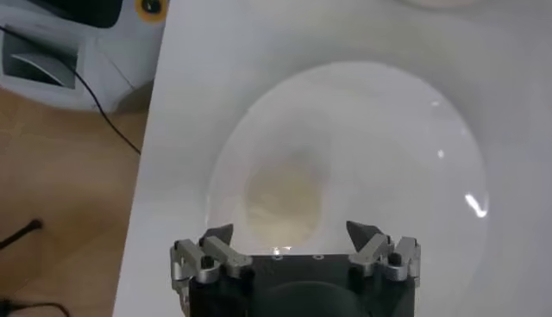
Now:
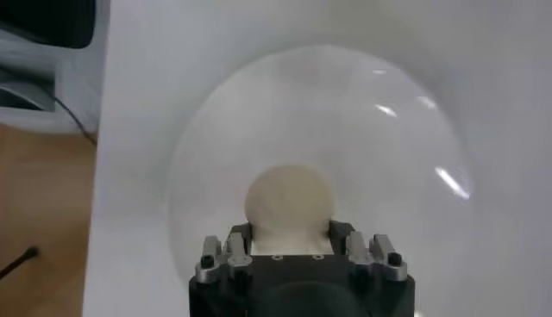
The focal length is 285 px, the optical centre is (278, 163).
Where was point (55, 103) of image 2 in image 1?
[76, 81]
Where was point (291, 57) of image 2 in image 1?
[340, 71]
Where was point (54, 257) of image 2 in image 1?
[58, 231]
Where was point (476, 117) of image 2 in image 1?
[501, 143]
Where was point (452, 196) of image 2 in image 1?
[469, 213]
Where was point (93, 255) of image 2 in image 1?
[133, 240]
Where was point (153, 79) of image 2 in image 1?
[206, 78]
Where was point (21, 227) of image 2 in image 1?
[27, 199]
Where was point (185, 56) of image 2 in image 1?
[237, 58]
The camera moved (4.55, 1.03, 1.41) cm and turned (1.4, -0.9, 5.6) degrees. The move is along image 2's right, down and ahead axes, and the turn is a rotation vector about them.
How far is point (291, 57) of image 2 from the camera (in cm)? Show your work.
Same point in image 1: (340, 71)
Lens distortion: small
With the camera's turn undone = (340, 71) rotated by (-1.4, 0.9, -5.6) degrees = (335, 73)
Parallax in x = 335 - 291 = 44 px
Pixels from centre = 335 - 278 = 57 px
Depth = (focal length * move right - pixels from centre * move ahead) / parallax = (285 * 4.55 - 57 * 1.41) / 44 = (1296.75 - 80.37) / 44 = 1216.38 / 44 = 27.6 cm
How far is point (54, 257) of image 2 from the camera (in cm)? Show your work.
Same point in image 1: (58, 231)
Lens distortion: small
With the camera's turn undone = (58, 231) rotated by (-1.4, 0.9, -5.6) degrees = (71, 258)
Parallax in x = 71 - 54 = 17 px
Pixels from centre = 71 - 278 = -207 px
Depth = (focal length * move right - pixels from centre * move ahead) / parallax = (285 * 4.55 - (-207) * 1.41) / 17 = (1296.75 - (-291.87)) / 17 = 1588.62 / 17 = 93.4 cm
